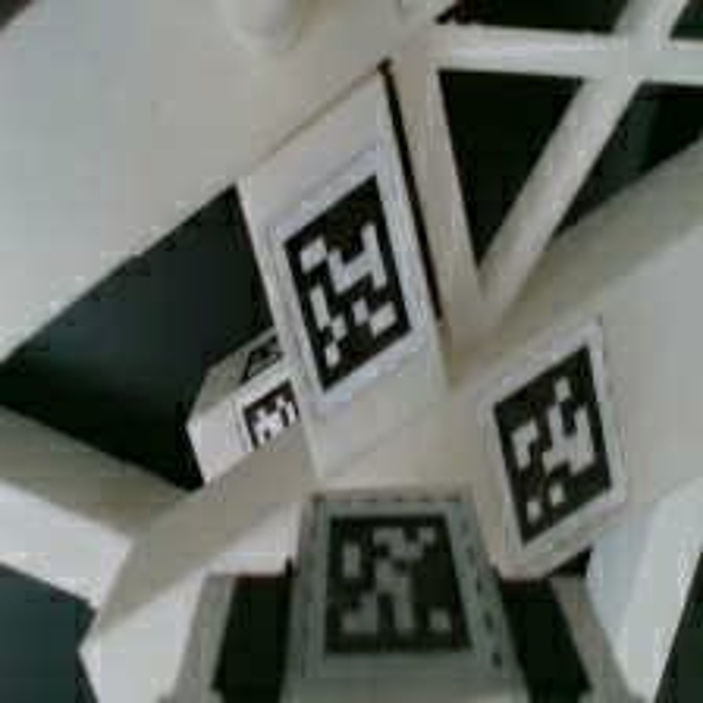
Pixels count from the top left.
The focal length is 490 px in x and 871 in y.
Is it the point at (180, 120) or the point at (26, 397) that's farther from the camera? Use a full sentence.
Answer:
In this photo, of the point at (180, 120) and the point at (26, 397), the more distant one is the point at (26, 397).
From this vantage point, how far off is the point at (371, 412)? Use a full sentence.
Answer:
The image puts the point at (371, 412) at a depth of 0.101 m.
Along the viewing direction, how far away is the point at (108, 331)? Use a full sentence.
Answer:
Along the camera's viewing axis, the point at (108, 331) is 0.205 m out.
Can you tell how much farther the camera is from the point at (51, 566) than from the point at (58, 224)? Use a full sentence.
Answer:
The depth of the point at (51, 566) exceeds that of the point at (58, 224) by 0.082 m.
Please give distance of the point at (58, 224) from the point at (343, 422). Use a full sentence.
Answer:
The real-world distance between the point at (58, 224) and the point at (343, 422) is approximately 0.058 m.
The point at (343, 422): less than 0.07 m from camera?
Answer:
no
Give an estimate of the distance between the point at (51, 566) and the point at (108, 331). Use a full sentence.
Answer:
In the real scene, the point at (51, 566) and the point at (108, 331) are separated by 0.056 m, point to point.
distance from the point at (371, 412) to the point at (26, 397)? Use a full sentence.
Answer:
The real-world distance between the point at (371, 412) and the point at (26, 397) is approximately 0.177 m.
